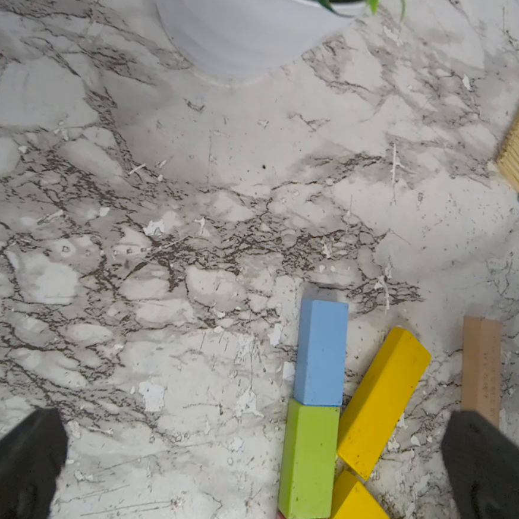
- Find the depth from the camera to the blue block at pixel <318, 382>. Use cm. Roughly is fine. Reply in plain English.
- The blue block at pixel <318, 382> has a depth from the camera of 25 cm.
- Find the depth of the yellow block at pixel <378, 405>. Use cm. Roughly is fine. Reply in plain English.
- The yellow block at pixel <378, 405> has a depth from the camera of 27 cm.
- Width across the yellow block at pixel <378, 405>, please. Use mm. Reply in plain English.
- The yellow block at pixel <378, 405> is roughly 34 mm across.
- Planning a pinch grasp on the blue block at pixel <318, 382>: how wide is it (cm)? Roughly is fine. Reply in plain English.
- The breadth of the blue block at pixel <318, 382> is about 3 cm.
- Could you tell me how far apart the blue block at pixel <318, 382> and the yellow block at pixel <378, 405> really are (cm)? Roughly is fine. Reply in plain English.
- Measured point to point, the blue block at pixel <318, 382> and the yellow block at pixel <378, 405> are 5 cm apart.
